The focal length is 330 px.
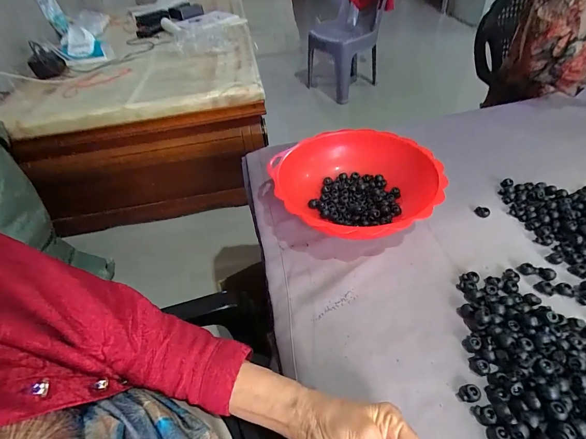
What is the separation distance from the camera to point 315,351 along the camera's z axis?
0.37m

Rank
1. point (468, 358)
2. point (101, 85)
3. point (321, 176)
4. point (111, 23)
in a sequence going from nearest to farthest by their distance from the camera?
point (468, 358) < point (321, 176) < point (101, 85) < point (111, 23)

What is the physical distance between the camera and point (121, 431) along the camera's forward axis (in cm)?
25.4

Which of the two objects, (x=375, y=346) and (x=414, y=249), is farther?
(x=414, y=249)

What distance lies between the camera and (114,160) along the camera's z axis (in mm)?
1180

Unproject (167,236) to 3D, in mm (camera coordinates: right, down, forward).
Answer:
(-498, 69, 1315)

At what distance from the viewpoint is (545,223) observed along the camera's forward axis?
47.3 centimetres

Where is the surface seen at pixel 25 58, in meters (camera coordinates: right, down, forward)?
(-1.048, -0.629, 1.290)

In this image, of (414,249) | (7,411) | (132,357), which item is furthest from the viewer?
(414,249)

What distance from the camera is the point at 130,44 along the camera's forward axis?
1650 millimetres

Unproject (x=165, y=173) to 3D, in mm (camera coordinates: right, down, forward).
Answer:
(-485, -174, 1252)

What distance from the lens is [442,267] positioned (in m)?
0.45

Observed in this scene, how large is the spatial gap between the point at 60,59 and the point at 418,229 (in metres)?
1.54

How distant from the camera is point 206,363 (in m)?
0.32

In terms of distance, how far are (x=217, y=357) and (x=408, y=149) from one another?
418 millimetres

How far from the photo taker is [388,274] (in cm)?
44.3

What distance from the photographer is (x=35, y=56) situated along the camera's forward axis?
1287 mm

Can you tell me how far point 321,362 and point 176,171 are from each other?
3.482ft

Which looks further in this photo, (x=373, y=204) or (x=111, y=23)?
(x=111, y=23)

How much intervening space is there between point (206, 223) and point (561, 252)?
3.672 ft

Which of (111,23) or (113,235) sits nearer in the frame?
(113,235)

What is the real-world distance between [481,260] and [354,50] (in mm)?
1840
